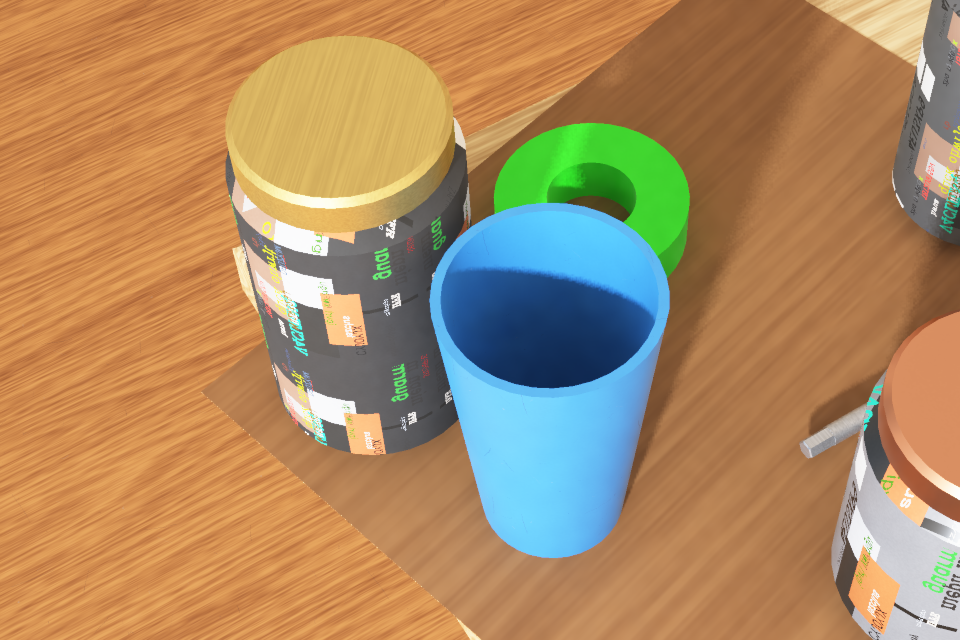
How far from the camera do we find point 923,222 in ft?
2.08

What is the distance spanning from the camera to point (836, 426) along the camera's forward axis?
0.58 m

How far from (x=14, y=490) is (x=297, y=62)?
112.8 cm

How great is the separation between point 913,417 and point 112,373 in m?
1.24

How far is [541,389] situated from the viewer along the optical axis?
1.570ft

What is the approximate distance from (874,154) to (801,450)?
0.14 metres

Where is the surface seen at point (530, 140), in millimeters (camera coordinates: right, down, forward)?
(18, -66, 651)

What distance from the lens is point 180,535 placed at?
1532mm

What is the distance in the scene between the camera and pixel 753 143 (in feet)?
2.20

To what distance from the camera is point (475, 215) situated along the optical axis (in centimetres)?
65.7

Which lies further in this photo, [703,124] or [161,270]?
[161,270]

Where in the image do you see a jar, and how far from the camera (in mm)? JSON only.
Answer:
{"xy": [350, 234], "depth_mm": 502}

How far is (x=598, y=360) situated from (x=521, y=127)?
152mm

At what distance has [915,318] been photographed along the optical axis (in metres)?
0.62

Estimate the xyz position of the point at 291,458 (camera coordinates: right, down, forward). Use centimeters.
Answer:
(-6.4, 4.7, 60.0)

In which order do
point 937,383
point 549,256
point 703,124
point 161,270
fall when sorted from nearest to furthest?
point 937,383, point 549,256, point 703,124, point 161,270

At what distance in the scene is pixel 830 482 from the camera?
1.923 feet

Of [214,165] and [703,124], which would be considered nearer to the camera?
[703,124]
